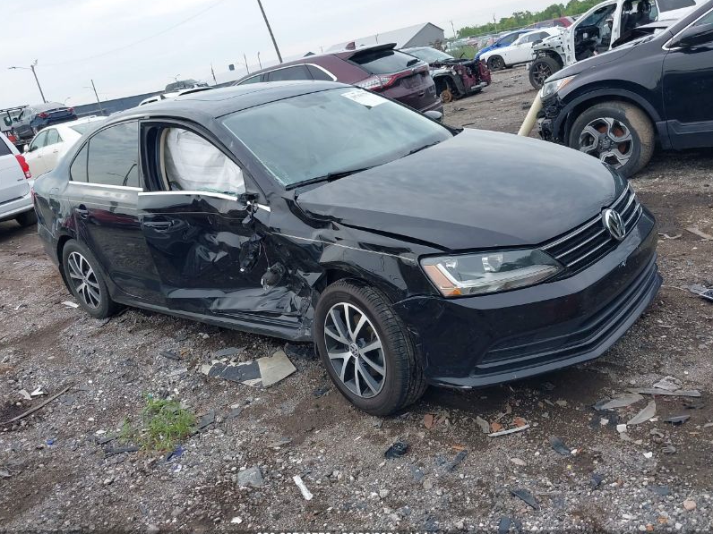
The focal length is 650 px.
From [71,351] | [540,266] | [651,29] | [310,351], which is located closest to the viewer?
[540,266]

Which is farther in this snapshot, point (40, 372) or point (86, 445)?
point (40, 372)

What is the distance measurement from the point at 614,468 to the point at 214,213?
254cm

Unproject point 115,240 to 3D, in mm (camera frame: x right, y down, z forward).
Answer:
(-1799, -201, 4856)

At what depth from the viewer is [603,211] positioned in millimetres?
3184

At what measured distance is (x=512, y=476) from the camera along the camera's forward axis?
282cm

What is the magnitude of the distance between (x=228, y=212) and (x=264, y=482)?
1.54 meters

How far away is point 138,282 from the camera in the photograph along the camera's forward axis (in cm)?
484

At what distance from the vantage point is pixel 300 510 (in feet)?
9.54

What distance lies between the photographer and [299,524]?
9.24ft

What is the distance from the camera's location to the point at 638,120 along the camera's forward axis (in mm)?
6173

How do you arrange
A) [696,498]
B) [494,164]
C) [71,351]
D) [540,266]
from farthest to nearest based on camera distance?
[71,351] > [494,164] > [540,266] > [696,498]

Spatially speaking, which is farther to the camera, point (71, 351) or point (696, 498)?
point (71, 351)

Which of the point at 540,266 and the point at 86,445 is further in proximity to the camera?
the point at 86,445

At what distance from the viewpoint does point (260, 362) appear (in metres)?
4.32

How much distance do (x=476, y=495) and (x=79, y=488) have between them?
2.07 m

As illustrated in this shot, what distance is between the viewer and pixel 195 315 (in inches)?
175

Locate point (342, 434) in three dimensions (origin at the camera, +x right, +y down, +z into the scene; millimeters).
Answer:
(-72, 873, 3399)

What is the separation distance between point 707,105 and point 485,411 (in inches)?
160

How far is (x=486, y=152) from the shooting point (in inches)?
150

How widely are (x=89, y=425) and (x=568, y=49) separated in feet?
38.9

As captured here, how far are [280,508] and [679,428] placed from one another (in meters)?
1.80

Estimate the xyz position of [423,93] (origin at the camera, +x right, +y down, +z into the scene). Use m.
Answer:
(1.06, -2.75, 10.27)
